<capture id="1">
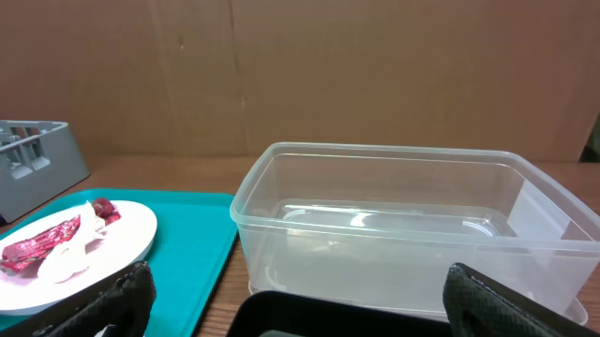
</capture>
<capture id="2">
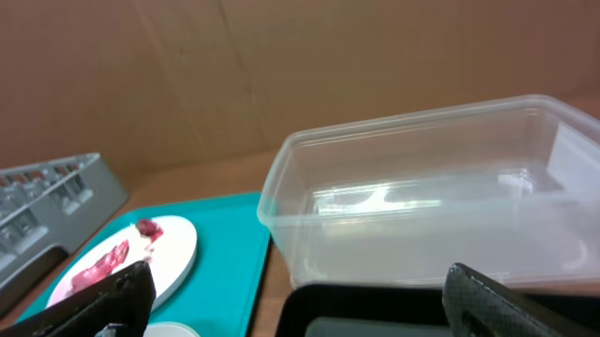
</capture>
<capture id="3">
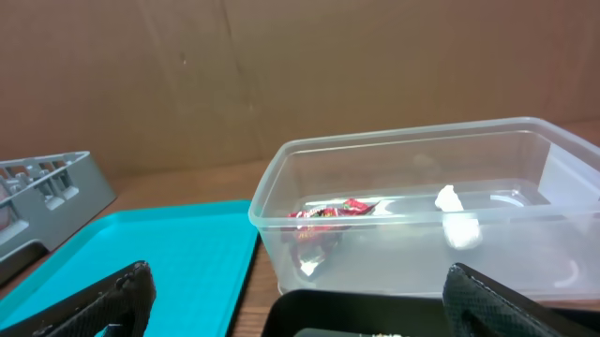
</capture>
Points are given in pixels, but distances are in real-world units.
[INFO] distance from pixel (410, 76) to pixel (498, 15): 15.9 cm
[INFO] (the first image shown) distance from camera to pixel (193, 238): 39.9 cm
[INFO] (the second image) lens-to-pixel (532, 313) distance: 6.3 cm
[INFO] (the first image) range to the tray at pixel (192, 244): 38.8 cm
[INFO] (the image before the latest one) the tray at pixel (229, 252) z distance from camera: 39.9 cm
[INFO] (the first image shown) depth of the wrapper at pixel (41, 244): 35.4 cm
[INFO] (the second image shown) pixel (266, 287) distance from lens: 33.9 cm
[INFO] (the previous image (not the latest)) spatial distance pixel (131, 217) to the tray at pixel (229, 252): 23.7 cm
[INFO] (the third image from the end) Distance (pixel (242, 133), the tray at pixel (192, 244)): 29.2 cm
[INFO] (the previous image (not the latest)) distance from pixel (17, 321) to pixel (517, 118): 67.2 cm
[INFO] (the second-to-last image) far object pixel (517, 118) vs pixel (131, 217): pixel (131, 217)
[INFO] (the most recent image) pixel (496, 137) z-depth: 36.9 cm
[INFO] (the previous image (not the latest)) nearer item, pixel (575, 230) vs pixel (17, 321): pixel (575, 230)
